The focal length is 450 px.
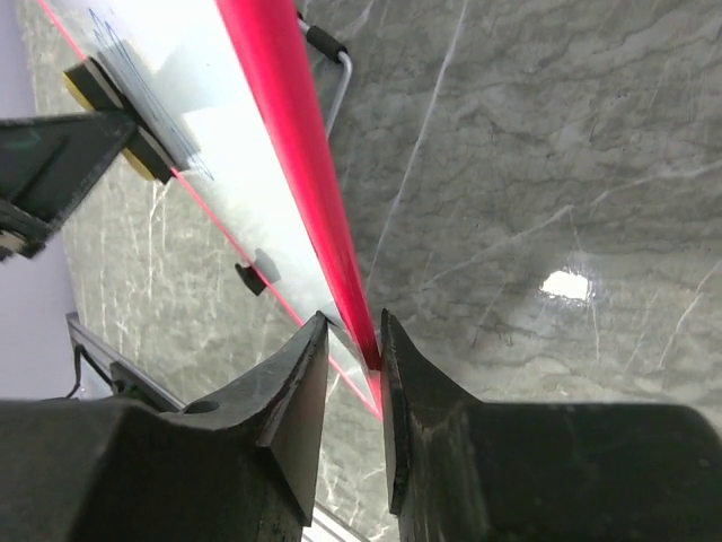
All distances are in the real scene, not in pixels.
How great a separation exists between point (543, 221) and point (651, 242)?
43mm

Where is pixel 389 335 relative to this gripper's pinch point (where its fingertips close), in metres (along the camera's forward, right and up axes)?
(-0.031, 0.011, 0.001)

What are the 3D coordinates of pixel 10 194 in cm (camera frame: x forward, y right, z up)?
(22.3, -18.3, 3.8)

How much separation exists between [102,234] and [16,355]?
1.086 feet

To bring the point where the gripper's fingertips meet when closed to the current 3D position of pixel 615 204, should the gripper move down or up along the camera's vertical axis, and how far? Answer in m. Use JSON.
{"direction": "up", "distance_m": 0.044}

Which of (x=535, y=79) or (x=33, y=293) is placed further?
(x=33, y=293)

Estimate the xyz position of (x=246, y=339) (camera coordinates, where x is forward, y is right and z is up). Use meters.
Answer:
(0.389, -0.108, -0.062)

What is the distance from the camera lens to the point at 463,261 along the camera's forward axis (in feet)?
0.75

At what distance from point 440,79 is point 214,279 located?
0.28m

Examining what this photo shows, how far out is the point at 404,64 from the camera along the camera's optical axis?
0.23 m

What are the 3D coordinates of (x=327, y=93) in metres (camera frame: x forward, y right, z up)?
(0.265, -0.025, 0.105)

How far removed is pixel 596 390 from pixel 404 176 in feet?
0.46

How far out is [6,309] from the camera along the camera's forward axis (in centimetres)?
69.7

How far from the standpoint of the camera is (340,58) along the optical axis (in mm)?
250

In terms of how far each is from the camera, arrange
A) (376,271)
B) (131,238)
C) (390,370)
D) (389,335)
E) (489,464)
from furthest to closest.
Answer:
1. (131,238)
2. (376,271)
3. (389,335)
4. (390,370)
5. (489,464)

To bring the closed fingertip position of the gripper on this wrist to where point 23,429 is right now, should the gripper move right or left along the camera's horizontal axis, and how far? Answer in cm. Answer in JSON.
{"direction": "left", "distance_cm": 2.0}

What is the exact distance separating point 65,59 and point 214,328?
391 mm

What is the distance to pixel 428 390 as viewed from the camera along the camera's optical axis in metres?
0.08

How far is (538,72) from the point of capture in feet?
0.61

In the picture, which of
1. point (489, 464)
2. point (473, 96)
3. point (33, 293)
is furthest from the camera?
point (33, 293)

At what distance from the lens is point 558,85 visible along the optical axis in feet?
0.60

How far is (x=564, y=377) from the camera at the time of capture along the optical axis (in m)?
0.21

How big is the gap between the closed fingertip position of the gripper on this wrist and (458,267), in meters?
0.10

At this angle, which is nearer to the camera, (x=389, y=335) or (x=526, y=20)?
(x=389, y=335)

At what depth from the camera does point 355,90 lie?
251mm

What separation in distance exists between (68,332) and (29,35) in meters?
0.47

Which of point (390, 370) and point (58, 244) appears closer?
point (390, 370)
